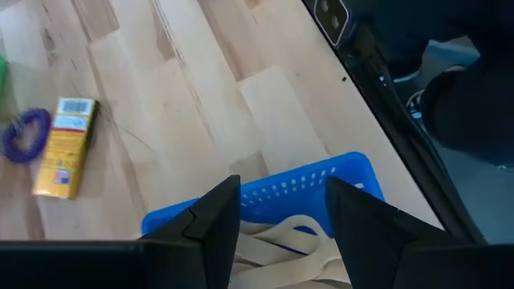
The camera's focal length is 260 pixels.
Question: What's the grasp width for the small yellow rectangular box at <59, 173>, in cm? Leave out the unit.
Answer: 3.6

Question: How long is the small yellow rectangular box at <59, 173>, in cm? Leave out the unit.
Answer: 9.4

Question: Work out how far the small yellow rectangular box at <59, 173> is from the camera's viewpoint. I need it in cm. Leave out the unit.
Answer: 23.3

